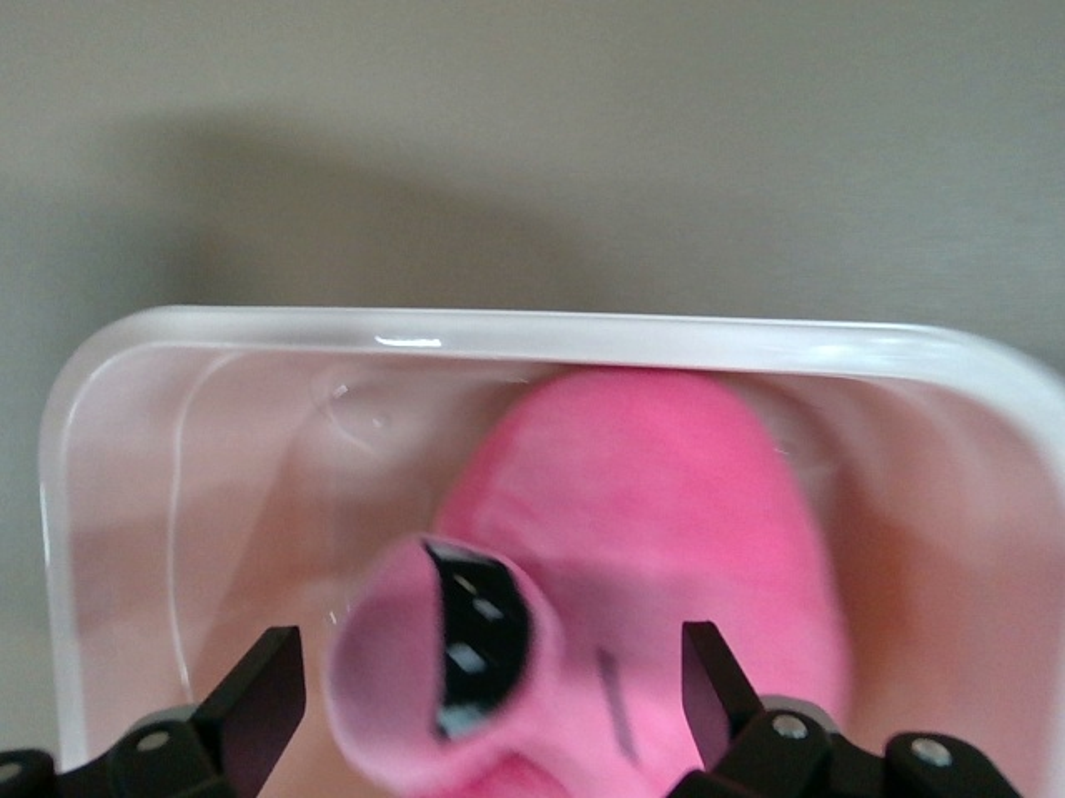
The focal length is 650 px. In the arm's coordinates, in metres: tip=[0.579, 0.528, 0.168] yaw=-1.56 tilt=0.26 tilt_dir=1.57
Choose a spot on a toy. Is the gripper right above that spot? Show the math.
Toy: pixel (629, 507)
Where the gripper would land: (505, 619)
Offset right in the image ≈ 0.028 m
Offset up in the image ≈ 0.021 m
Image right, in the arm's axes = (cos(yaw), sin(yaw)) = (cos(-1.56), sin(-1.56)) = (0.011, -1.000)
Image up, in the arm's axes = (-sin(yaw), cos(yaw)) = (1.000, 0.011)
Move = offset right · image right + offset up · image up = 0.028 · (0.011, -1.000) + 0.021 · (1.000, 0.011) = (0.021, -0.028) m
New position = tip + move = (0.579, 0.528) + (0.021, -0.028) = (0.600, 0.500) m
Distance to move = √(0.021² + (-0.028)²) = 0.035 m
Lined up (within 0.02 m)? 0.035 ≥ 0.02, so no
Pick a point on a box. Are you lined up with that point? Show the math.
Box: pixel (235, 456)
Where the gripper would land: (505, 619)
Offset right in the image ≈ -0.161 m
Offset up in the image ≈ 0.020 m
Image right, in the arm's axes = (cos(yaw), sin(yaw)) = (cos(-1.56), sin(-1.56)) = (0.011, -1.000)
Image up, in the arm's axes = (-sin(yaw), cos(yaw)) = (1.000, 0.011)
Move = offset right · image right + offset up · image up = -0.161 · (0.011, -1.000) + 0.020 · (1.000, 0.011) = (0.018, 0.161) m
New position = tip + move = (0.579, 0.528) + (0.018, 0.161) = (0.597, 0.689) m
Distance to move = √(0.018² + 0.161²) = 0.162 m
Lined up (within 0.02 m)? 0.162 ≥ 0.02, so no
